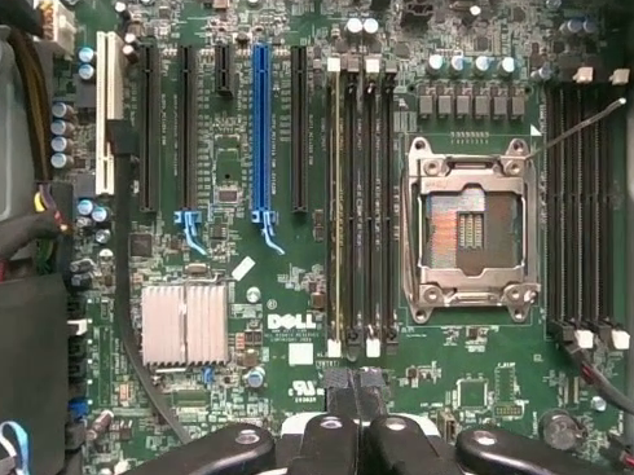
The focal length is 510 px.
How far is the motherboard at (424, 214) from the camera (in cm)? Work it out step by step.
Physical size ~ 30.8 cm
Edge pixels: (76, 231), (621, 205)
Apparent size = sqrt((621 - 76)**2 + (231 - 205)**2) = 546 px
Distance = focal length * physical size / apparent size = 510 * 30.8 / 546 = 28.8 cm
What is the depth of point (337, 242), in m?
0.277
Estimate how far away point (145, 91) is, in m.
0.273
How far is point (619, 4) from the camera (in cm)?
29.2
